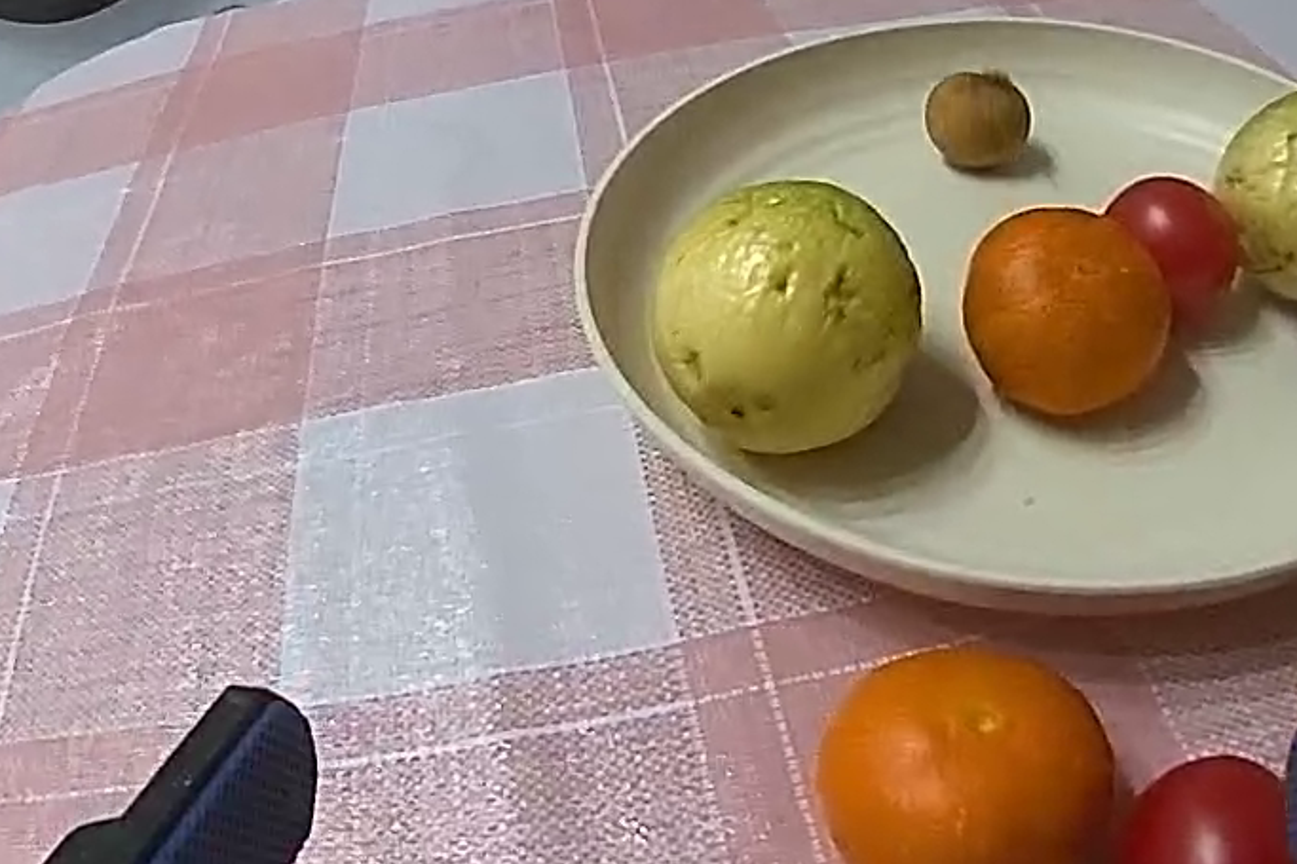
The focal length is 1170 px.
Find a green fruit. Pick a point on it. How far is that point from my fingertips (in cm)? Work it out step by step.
Where the fingertips would meet: at (798, 663), depth ~ 13.1 cm
Green fruit: at (783, 306), depth ~ 19.1 cm
Ahead = object depth - fingertip depth = 19.1 - 13.1 = 6.0 cm
Right of the fingertips ~ -0.3 cm
Down from the fingertips ~ -4.3 cm
Total distance = sqrt(ahead**2 + right**2 + down**2) = sqrt(6.0**2 + (-0.3)**2 + (-4.3)**2) = 7.4 cm
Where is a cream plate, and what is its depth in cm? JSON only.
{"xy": [1235, 477], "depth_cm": 21.3}
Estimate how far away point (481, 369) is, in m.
0.252
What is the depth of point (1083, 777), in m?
0.147
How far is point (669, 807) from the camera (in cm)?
17.2
